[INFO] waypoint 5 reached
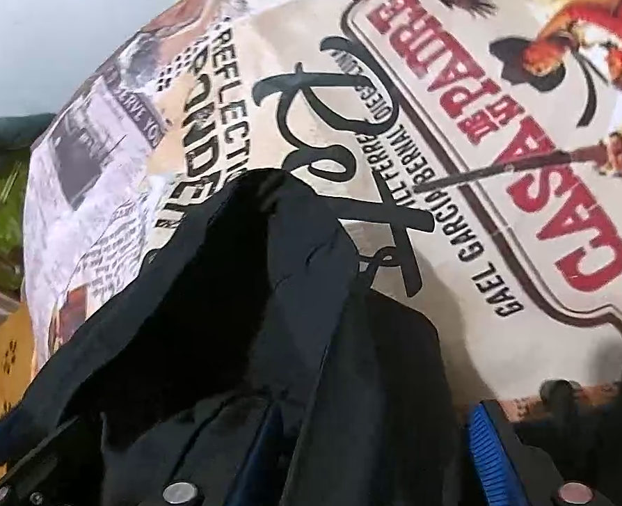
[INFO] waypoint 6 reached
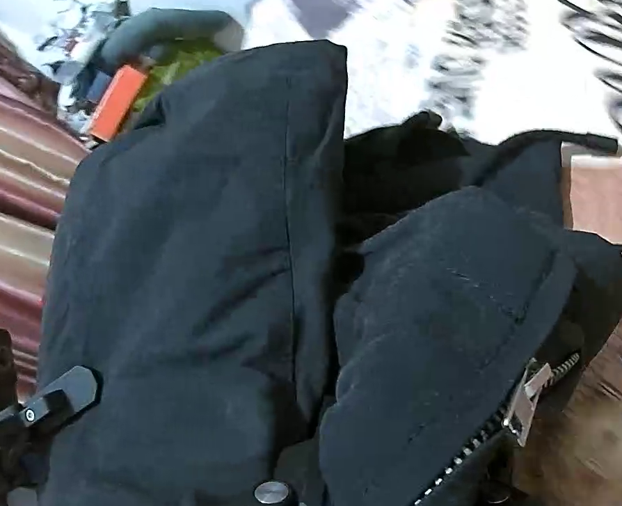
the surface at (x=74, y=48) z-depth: 1.399 metres
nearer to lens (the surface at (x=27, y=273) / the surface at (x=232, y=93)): the surface at (x=232, y=93)
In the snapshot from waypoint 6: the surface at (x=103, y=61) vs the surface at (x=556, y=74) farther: the surface at (x=103, y=61)
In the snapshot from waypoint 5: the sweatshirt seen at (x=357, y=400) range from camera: 0.115 metres
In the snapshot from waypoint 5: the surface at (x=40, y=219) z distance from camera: 0.452 metres
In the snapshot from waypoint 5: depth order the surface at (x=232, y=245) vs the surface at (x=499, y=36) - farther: the surface at (x=499, y=36)
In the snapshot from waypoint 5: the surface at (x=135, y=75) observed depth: 0.446 metres
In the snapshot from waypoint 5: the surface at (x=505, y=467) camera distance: 0.076 metres
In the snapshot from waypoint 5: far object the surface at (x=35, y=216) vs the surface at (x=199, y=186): the surface at (x=35, y=216)
